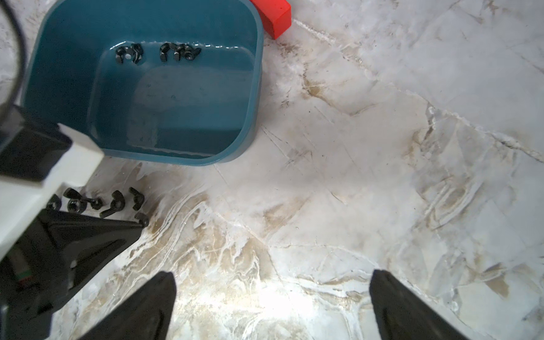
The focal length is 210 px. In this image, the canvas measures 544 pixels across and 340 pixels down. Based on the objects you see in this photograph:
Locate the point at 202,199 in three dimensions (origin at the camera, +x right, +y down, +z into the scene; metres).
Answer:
(-0.082, 0.032, 0.247)

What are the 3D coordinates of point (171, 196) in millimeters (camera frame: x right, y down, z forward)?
(-120, 29, 252)

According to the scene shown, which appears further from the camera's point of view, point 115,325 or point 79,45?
point 79,45

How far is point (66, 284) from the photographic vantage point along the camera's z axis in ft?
0.497

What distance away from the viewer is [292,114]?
0.245m

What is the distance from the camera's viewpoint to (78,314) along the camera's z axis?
25.0cm

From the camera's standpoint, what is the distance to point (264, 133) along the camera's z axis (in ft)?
0.808

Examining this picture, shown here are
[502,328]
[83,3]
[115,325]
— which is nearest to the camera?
[115,325]

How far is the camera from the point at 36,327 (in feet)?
0.448

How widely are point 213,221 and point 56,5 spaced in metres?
0.273

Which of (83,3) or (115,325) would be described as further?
(83,3)

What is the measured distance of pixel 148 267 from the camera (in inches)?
9.68

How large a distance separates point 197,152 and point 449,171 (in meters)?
0.280

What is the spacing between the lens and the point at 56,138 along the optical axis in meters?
0.124

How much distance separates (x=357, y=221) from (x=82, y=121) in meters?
0.349

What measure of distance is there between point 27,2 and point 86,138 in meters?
0.367

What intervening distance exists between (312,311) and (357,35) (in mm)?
297

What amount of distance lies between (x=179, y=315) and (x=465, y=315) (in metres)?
0.294

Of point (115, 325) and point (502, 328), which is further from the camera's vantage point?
point (502, 328)

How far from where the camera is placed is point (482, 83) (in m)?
0.224

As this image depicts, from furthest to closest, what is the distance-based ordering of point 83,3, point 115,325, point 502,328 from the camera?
point 83,3, point 502,328, point 115,325

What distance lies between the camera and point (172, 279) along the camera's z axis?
0.096m

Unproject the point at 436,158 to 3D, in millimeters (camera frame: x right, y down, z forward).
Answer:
(178, -12, 222)
